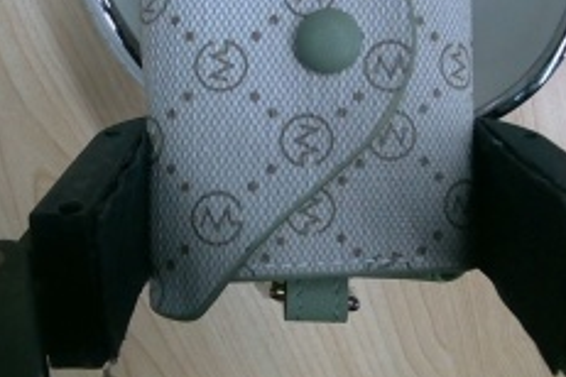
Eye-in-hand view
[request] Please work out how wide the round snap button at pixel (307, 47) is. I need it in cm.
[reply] The round snap button at pixel (307, 47): about 1.0 centimetres.
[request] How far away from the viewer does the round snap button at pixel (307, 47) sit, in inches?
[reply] Estimated at 3.1 inches.
